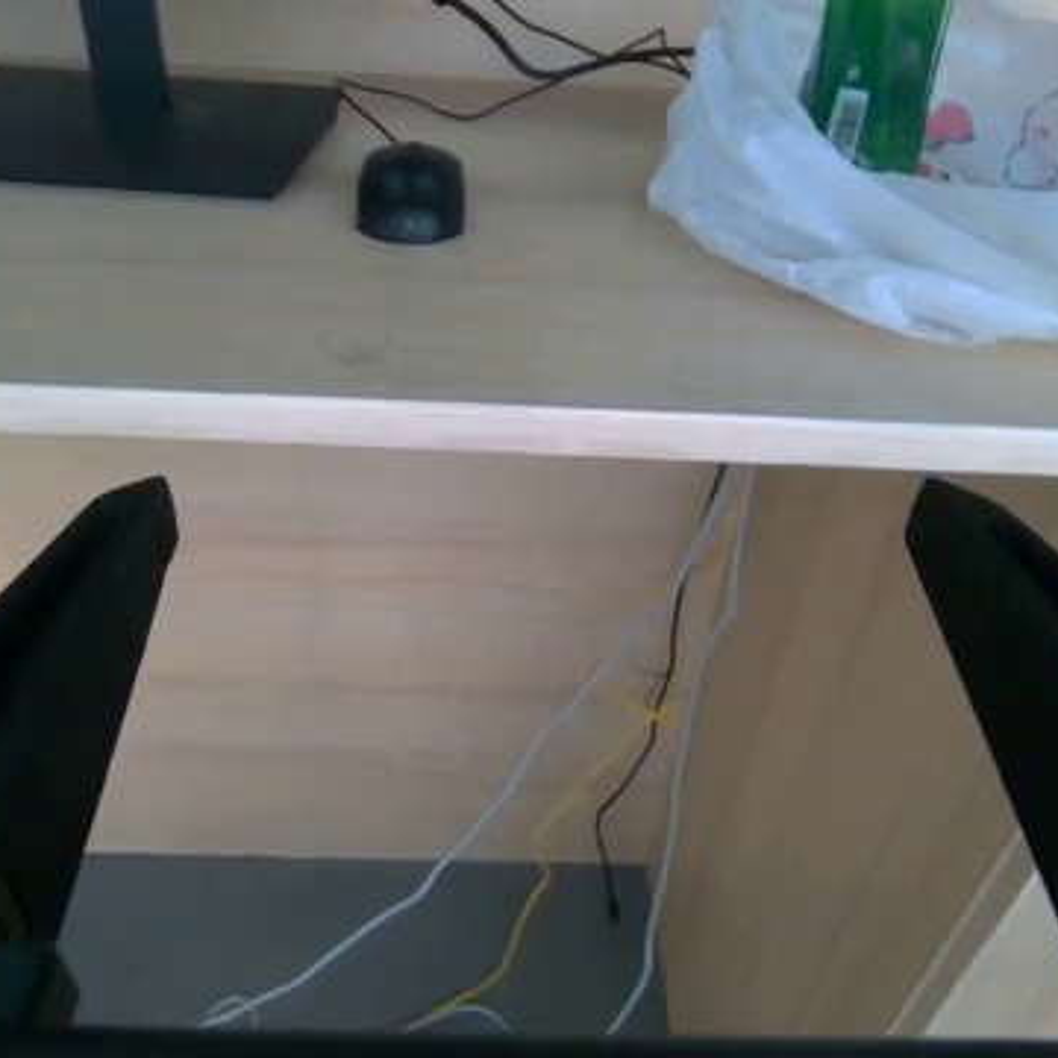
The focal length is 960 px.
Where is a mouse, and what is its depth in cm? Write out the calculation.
Pixel: (409, 195)
Edge pixels: (360, 193), (465, 193)
Size in the image = 465 - 360 = 105 px
Actual size ≈ 4.8 cm
Depth = focal length · actual size / size in the image = 960 · 4.8 / 105 = 43.9 cm
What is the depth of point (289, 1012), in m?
1.068
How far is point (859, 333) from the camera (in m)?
0.372
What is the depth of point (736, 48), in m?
0.443
